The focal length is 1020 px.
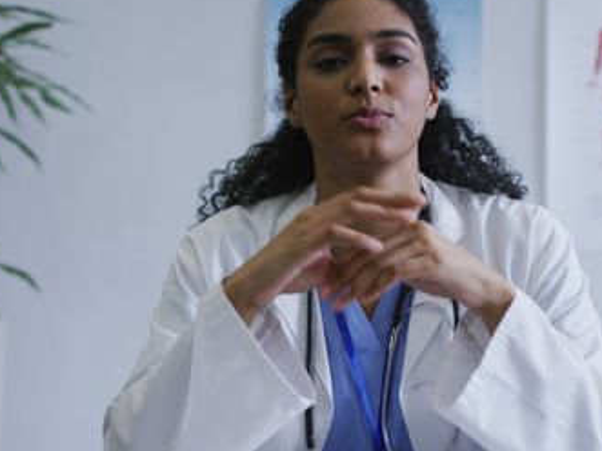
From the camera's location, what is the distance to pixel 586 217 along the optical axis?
271cm

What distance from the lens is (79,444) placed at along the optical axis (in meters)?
2.81

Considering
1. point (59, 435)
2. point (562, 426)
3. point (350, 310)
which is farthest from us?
point (59, 435)

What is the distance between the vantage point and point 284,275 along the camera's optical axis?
1184mm

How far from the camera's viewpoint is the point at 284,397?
3.87ft

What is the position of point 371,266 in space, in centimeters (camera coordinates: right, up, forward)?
(8, -5, 119)

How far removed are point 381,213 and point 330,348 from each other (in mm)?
298

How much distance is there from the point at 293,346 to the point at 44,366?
173cm

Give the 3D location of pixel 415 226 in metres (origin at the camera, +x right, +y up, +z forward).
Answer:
(0.13, 0.00, 1.20)

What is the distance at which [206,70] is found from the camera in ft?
9.33

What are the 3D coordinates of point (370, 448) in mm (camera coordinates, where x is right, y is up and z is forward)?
(88, -284, 1295)

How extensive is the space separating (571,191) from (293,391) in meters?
1.74

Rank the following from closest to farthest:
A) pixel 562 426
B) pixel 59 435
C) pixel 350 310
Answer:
pixel 562 426 → pixel 350 310 → pixel 59 435

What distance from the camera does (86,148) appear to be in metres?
2.85

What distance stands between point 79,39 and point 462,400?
2020mm

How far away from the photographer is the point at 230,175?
1.74 m

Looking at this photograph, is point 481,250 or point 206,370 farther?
point 481,250

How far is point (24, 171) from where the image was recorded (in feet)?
9.38

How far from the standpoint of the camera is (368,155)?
1.37 meters

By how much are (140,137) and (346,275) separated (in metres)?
1.72

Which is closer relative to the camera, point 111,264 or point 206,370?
point 206,370

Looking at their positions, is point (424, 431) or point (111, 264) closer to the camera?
point (424, 431)

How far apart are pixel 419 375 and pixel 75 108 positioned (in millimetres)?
1773
